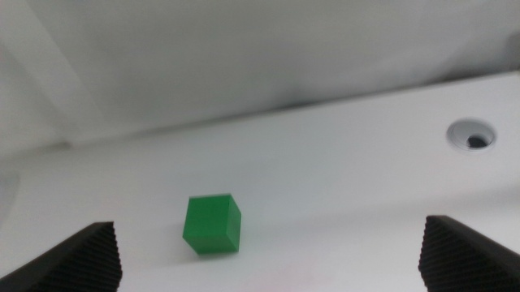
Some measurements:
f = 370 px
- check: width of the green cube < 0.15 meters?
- Yep
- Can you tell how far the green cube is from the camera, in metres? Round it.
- Approximately 0.40 meters
